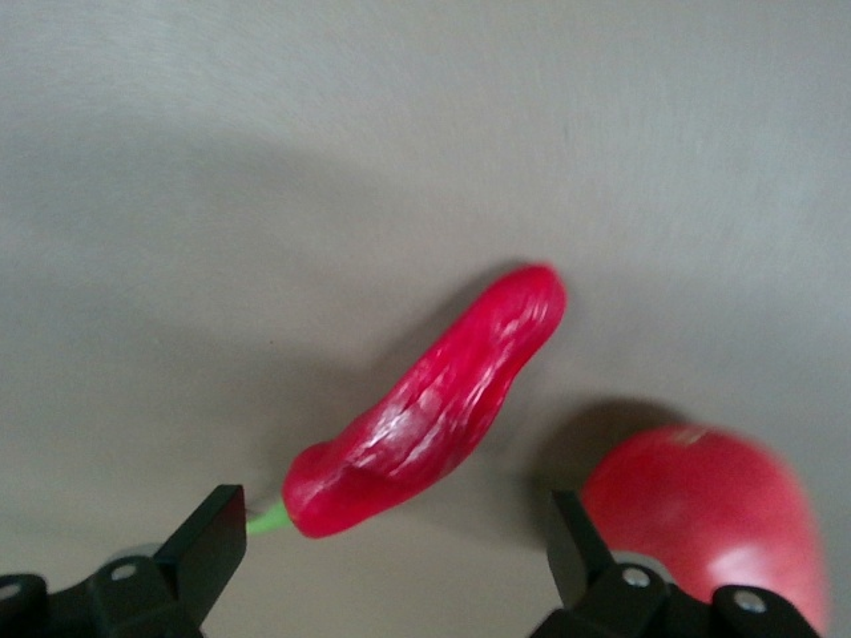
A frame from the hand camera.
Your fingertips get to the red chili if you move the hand 1.2cm right, 3.4cm up and 2.1cm forward.
